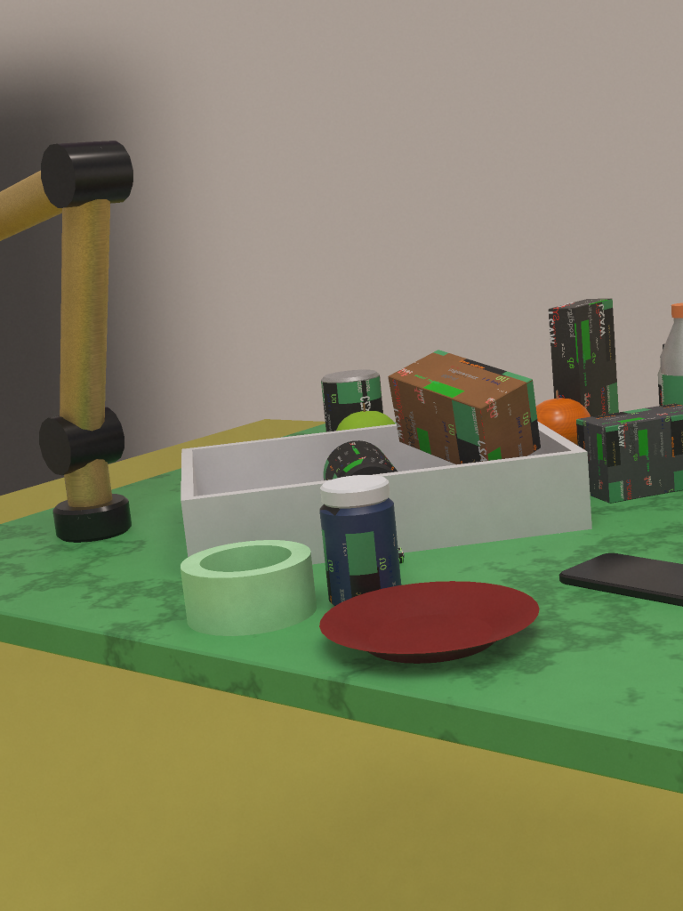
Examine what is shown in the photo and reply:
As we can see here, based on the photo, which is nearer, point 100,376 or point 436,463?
point 100,376

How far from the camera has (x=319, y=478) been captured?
146.1 cm

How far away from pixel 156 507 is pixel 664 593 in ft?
2.25

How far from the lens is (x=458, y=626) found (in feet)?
3.28

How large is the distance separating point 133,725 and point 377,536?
7.939 ft

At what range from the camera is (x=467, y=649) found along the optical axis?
3.038 feet

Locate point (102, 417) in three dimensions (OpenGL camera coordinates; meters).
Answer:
(-0.252, 0.040, -1.387)

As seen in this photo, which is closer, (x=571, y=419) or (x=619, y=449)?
(x=619, y=449)

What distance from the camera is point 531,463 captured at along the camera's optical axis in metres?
1.23

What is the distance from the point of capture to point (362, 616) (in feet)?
3.35

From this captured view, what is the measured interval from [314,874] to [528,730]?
1797 mm

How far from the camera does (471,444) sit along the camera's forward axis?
126.4cm

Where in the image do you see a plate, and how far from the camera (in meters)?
(429, 620), 1.019 meters

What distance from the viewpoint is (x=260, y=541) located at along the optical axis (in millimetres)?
1132

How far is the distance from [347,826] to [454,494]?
5.355 ft

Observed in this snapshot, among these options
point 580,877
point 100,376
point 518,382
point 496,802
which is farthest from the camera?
point 496,802

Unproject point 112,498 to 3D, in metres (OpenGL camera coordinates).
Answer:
(-0.247, -0.046, -1.419)

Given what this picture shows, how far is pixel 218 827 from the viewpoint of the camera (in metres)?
2.74
